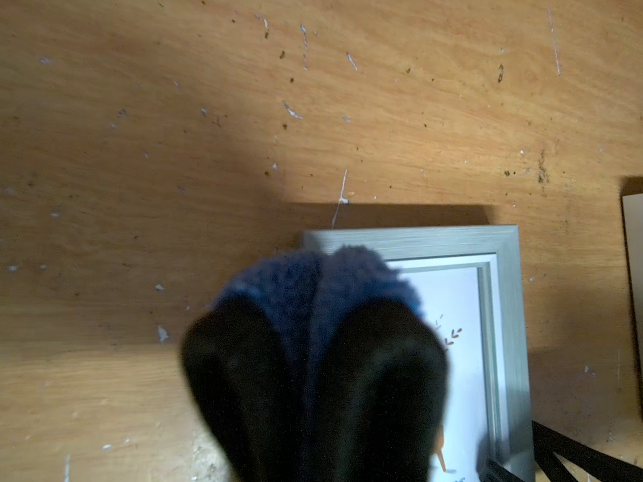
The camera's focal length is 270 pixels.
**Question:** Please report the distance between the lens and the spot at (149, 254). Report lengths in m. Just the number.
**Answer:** 0.129

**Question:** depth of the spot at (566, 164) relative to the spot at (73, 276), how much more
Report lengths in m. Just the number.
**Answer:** 0.096

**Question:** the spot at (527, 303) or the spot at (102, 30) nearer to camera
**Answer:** spot at (102, 30)

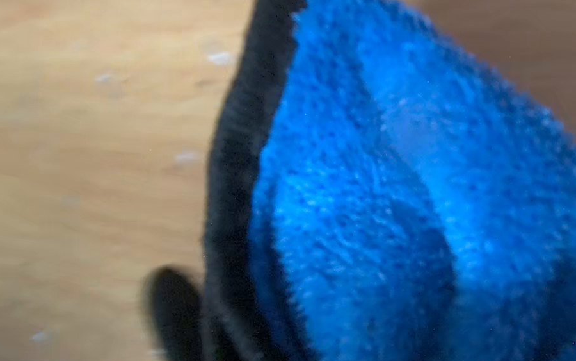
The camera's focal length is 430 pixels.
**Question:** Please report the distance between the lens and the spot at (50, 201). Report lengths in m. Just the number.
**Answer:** 0.172

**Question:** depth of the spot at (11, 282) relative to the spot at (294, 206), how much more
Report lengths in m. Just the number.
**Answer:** 0.107

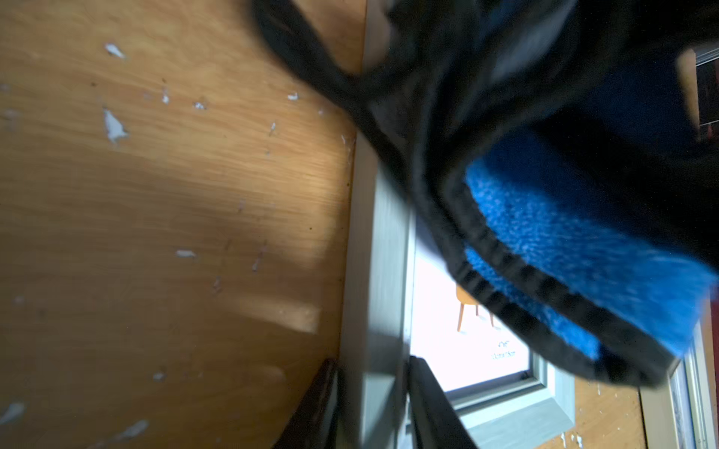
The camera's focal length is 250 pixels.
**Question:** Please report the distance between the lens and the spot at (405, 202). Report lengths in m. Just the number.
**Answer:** 0.092

